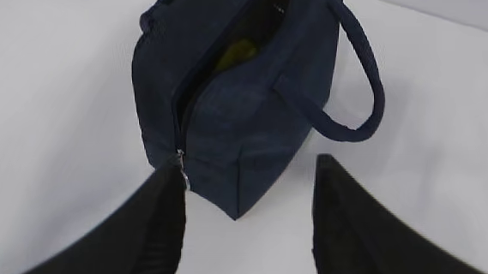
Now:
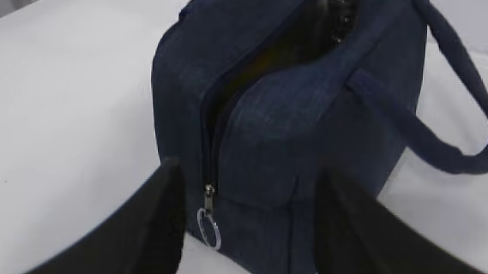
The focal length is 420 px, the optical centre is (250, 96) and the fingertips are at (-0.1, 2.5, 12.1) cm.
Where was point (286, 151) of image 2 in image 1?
[232, 132]
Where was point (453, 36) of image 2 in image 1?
[358, 29]
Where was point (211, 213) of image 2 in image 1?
[182, 168]
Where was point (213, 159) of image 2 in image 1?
[183, 135]
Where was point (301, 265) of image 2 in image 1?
[247, 198]
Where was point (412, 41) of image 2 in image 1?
[325, 37]
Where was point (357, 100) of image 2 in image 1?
[280, 98]
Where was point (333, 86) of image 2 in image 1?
[263, 89]
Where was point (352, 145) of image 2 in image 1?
[278, 122]
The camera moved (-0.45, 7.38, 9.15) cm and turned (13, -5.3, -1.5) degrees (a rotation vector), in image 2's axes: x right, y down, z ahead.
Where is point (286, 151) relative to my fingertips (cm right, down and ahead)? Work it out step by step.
Match in image 1: (232, 132)
Lens distortion: small
Corrected for the turn = (232, 132) rotated by (-13, 5.3, 1.5) degrees = (269, 232)
Parallax in y = 232 − 151 = 81 px
Pixels from centre = 232 − 96 = 136 px
Depth = (focal length × move down − pixels from centre × move ahead) ÷ parallax = (420 × 7.38 − 136 × 9.15) ÷ 81 = (3099.6 − 1244.4) ÷ 81 = 1855.2 ÷ 81 = 22.9 cm
Right of the camera = (x − centre x) × depth ÷ focal length = (286 − 250) × 22.9 ÷ 420 = 2.0 cm
Down from the camera = (y − centre y) × depth ÷ focal length = (151 − 96) × 22.9 ÷ 420 = 3.0 cm
From the fingertips = (right, down, depth) − fingertips = (2.0, 3.0, 22.9) − (-0.1, 2.5, 12.1) = (2.1, 0.5, 10.8) cm
Would the fingertips close on that exact spot? no
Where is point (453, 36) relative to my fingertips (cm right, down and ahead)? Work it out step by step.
Match in image 1: (358, 29)
Lens distortion: small
Corrected for the turn = (358, 29) rotated by (-13, 5.3, 1.5) degrees = (400, 128)
Parallax in y = 128 − 36 = 92 px
Pixels from centre = 128 − 96 = 32 px
Depth = (focal length × move down − pixels from centre × move ahead) ÷ parallax = (420 × 7.38 − 32 × 9.15) ÷ 92 = (3099.6 − 292.8) ÷ 92 = 2806.8 ÷ 92 = 30.5 cm
Right of the camera ≈ 14.6 cm
Down from the camera ≈ -4.3 cm
From the fingertips = (right, down, depth) − fingertips = (14.6, -4.3, 30.5) − (-0.1, 2.5, 12.1) = (14.7, -6.8, 18.4) cm
Would the fingertips close on that exact spot? no
